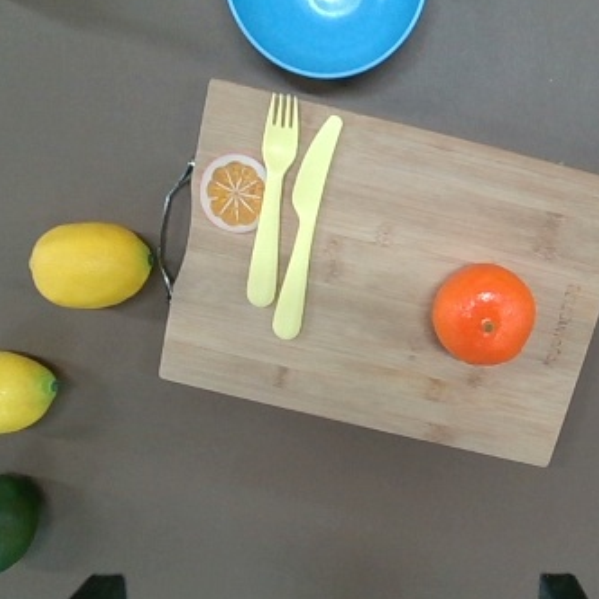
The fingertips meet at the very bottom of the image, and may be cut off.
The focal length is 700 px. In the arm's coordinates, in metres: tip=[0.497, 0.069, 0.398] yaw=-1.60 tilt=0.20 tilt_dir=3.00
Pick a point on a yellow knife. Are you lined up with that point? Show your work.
Yellow knife: pixel (314, 165)
Where the gripper would land: (377, 262)
Gap right in the image ≈ -0.044 m
Gap up in the image ≈ 0.074 m
Image right, in the arm's axes = (cos(yaw), sin(yaw)) = (cos(-1.60), sin(-1.60)) = (-0.029, -1.000)
Image up, in the arm's axes = (-sin(yaw), cos(yaw)) = (1.000, -0.029)
Move = gap right · image right + gap up · image up = -0.044 · (-0.029, -1.000) + 0.074 · (1.000, -0.029) = (0.075, 0.042) m
New position = tip + move = (0.497, 0.069) + (0.075, 0.042) = (0.572, 0.111) m
Distance to move = √(0.075² + 0.042²) = 0.086 m
Lined up (within 0.02 m)? 0.086 ≥ 0.02, so no
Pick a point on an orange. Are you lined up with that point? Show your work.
Orange: pixel (484, 313)
Where the gripper would land: (377, 262)
Gap right in the image ≈ 0.077 m
Gap up in the image ≈ -0.026 m
Image right, in the arm's axes = (cos(yaw), sin(yaw)) = (cos(-1.60), sin(-1.60)) = (-0.029, -1.000)
Image up, in the arm's axes = (-sin(yaw), cos(yaw)) = (1.000, -0.029)
Move = gap right · image right + gap up · image up = 0.077 · (-0.029, -1.000) + (-0.026) · (1.000, -0.029) = (-0.028, -0.076) m
New position = tip + move = (0.497, 0.069) + (-0.028, -0.076) = (0.469, -0.007) m
Distance to move = √((-0.028)² + (-0.076)²) = 0.081 m
Lined up (within 0.02 m)? 0.081 ≥ 0.02, so no
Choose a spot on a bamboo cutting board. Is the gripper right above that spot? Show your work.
Bamboo cutting board: pixel (419, 204)
Where the gripper would land: (377, 262)
Gap right in the image ≈ 0.033 m
Gap up in the image ≈ 0.043 m
Image right, in the arm's axes = (cos(yaw), sin(yaw)) = (cos(-1.60), sin(-1.60)) = (-0.029, -1.000)
Image up, in the arm's axes = (-sin(yaw), cos(yaw)) = (1.000, -0.029)
Move = gap right · image right + gap up · image up = 0.033 · (-0.029, -1.000) + 0.043 · (1.000, -0.029) = (0.042, -0.034) m
New position = tip + move = (0.497, 0.069) + (0.042, -0.034) = (0.539, 0.035) m
Distance to move = √(0.042² + (-0.034)²) = 0.054 m
Lined up (within 0.02 m)? 0.054 ≥ 0.02, so no
